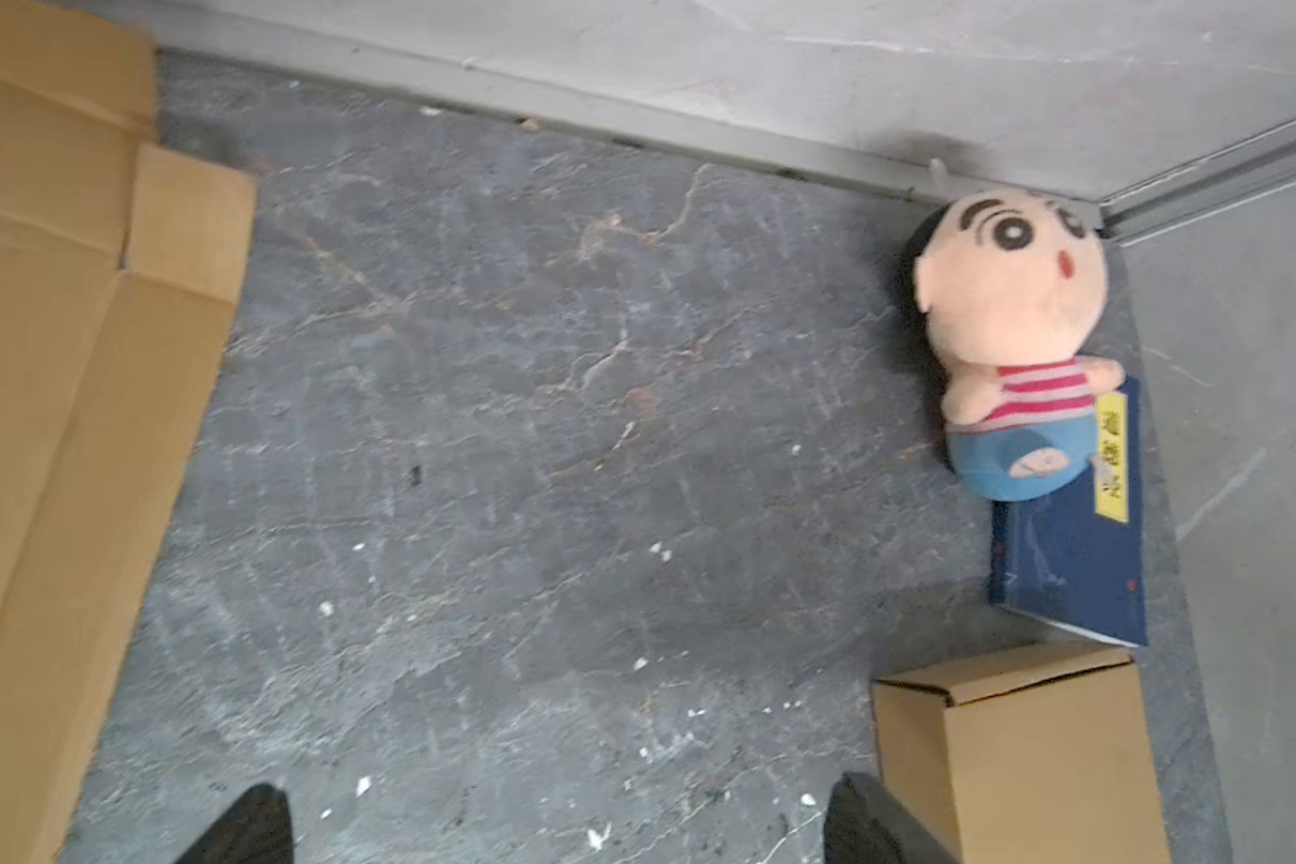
Suppose two copies of the box at pixel [1016, 762] slid sideways at the same speed in opposite directions. Which way, left or right, is the one that exits the photo last going?

Left

In image coordinates where y increases downward, which object has the smaller y value: the blue book at pixel [1066, 540] or the plush doll at pixel [1008, 272]?

The plush doll

